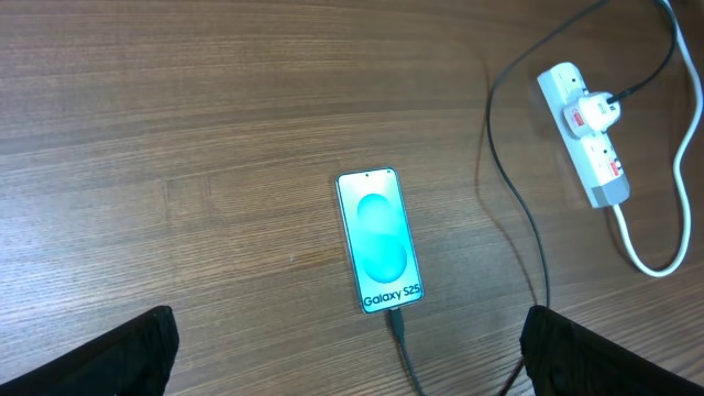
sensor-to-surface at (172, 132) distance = 34.2 cm
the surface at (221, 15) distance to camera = 38.0 cm
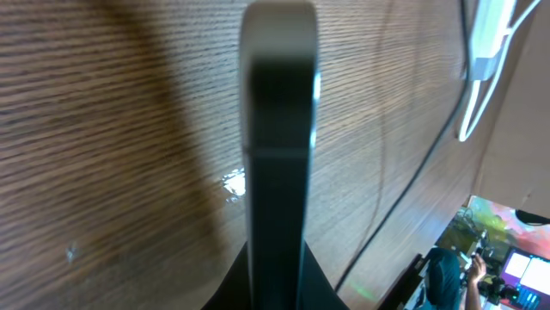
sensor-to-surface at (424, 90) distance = 28.2 cm
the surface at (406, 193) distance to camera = 34.7 cm
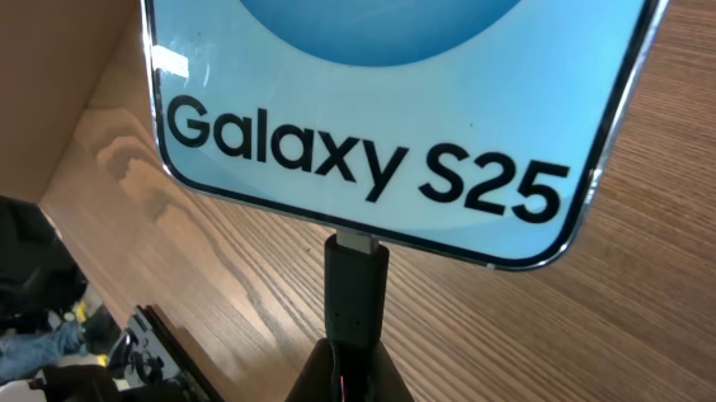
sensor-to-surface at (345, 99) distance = 6.1 cm
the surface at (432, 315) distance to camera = 33.4 cm
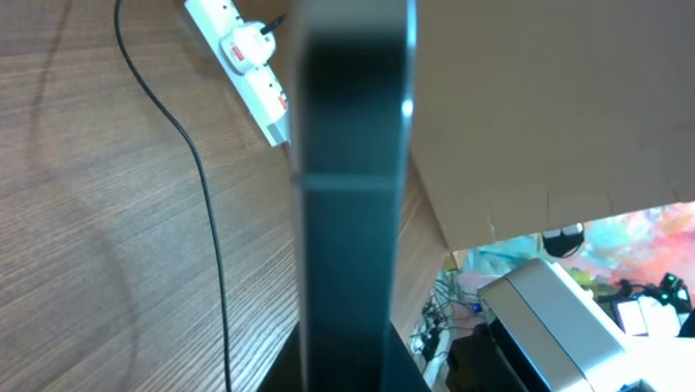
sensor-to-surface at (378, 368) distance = 6.2 cm
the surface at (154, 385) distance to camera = 37.4 cm
